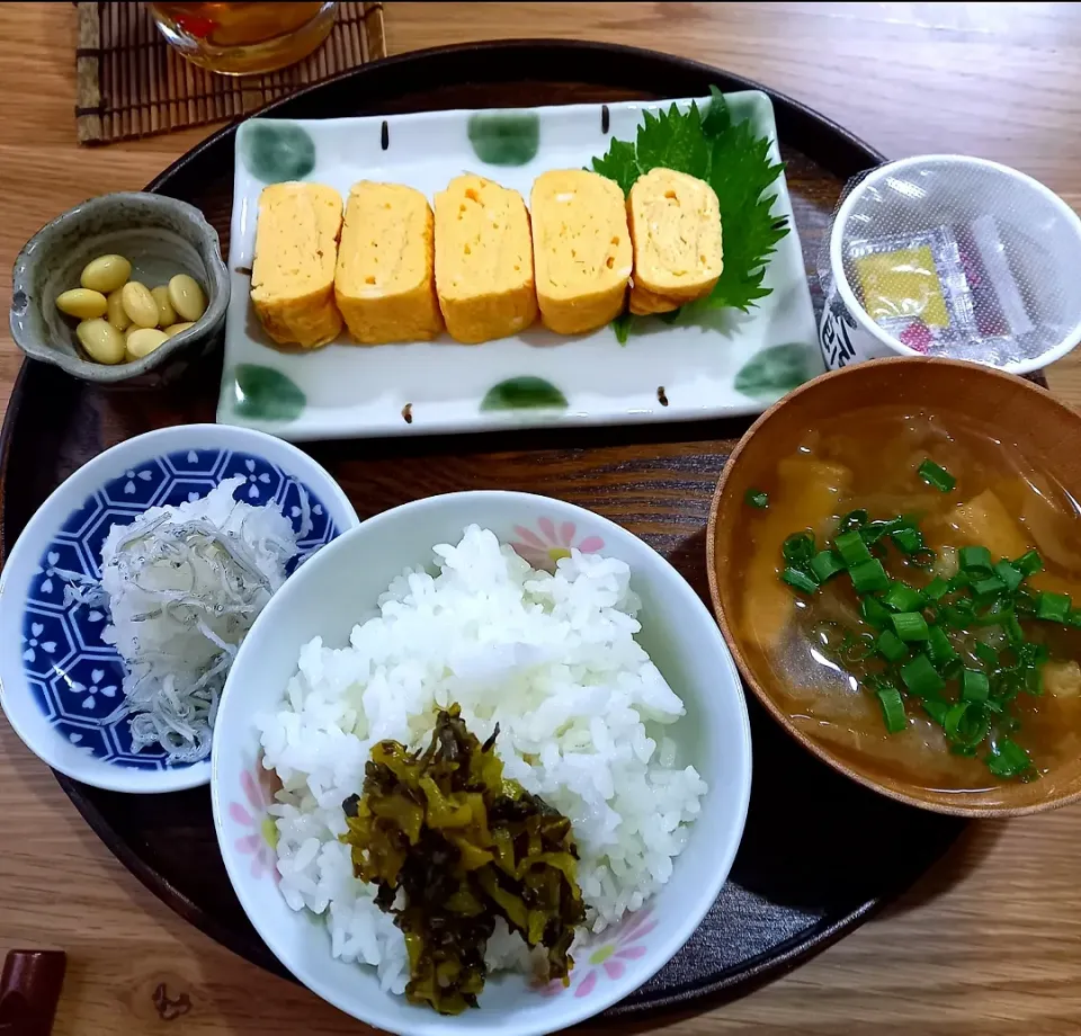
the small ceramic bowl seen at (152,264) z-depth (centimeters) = 47.9
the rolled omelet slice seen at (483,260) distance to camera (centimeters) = 47.5
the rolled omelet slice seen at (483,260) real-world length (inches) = 2.3
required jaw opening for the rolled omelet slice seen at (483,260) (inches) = 1.4
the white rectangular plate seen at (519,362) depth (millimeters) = 481
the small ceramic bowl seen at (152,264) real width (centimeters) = 7.4
